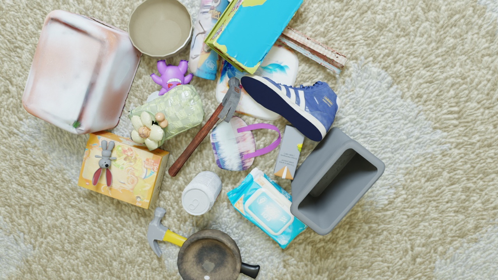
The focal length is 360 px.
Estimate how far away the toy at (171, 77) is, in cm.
87.9
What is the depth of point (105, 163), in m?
0.85
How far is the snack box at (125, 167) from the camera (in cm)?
92.0
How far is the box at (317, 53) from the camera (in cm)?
83.8
